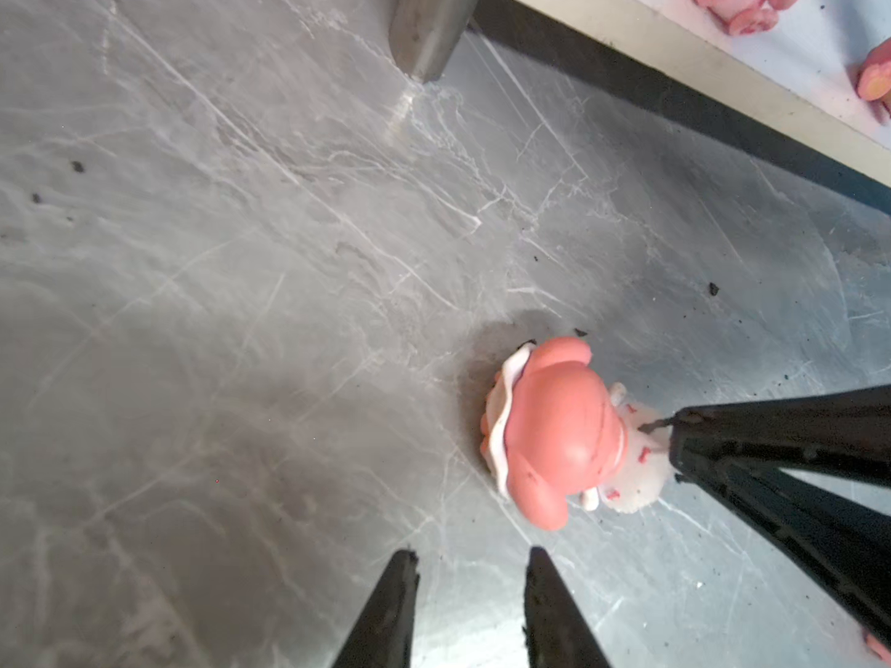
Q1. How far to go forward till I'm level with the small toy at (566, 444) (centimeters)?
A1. Approximately 3.6 centimeters.

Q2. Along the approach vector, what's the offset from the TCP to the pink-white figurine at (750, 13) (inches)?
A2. Approximately 4.4 inches.

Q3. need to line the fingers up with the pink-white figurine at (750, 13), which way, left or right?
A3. Right.

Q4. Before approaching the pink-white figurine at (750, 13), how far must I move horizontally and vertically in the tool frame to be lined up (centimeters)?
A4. Right by 9.9 centimeters, up by 11.7 centimeters.

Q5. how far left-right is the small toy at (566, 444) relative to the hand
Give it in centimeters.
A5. Right by 3.0 centimeters.

